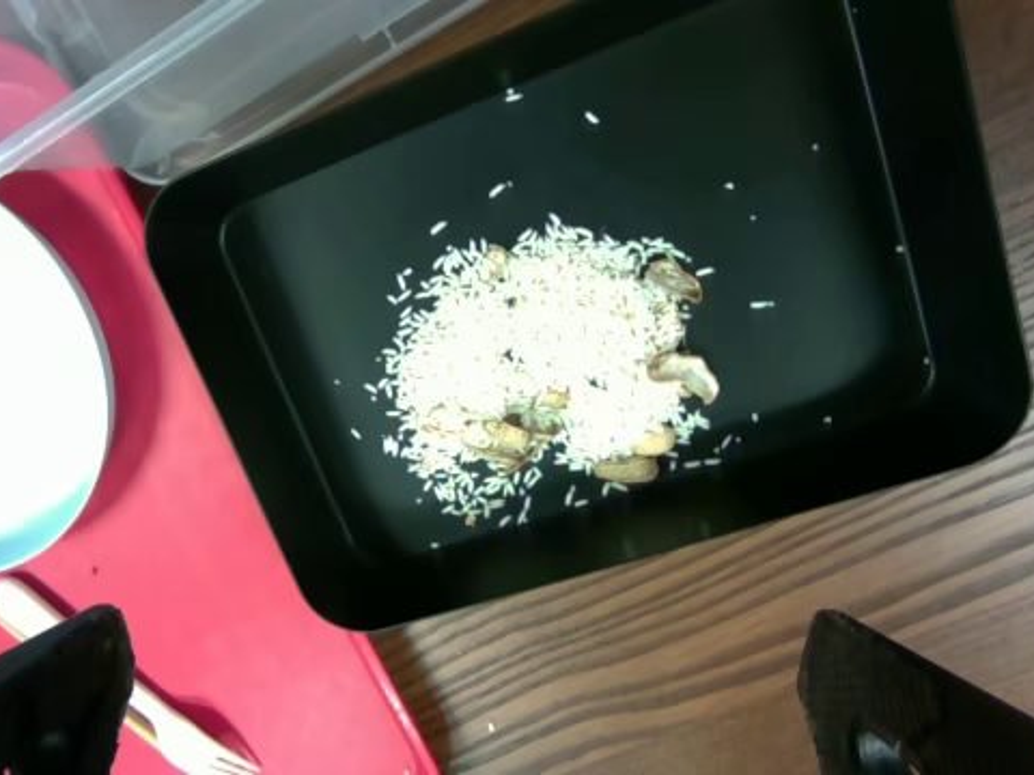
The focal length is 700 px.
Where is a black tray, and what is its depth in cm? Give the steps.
Location: (795, 97)
Opposite edges: (212, 394), (982, 172)
Size in pixels = √((982 − 212)² + (394 − 172)²) = 801 px
Actual size ≈ 27.2 cm
Distance = focal length × actual size ÷ size in pixels = 700 × 27.2 ÷ 801 = 23.8 cm
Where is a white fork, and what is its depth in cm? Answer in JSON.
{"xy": [29, 612], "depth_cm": 33.4}
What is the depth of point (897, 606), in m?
0.291
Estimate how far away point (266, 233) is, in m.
0.281
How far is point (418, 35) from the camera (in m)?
0.256
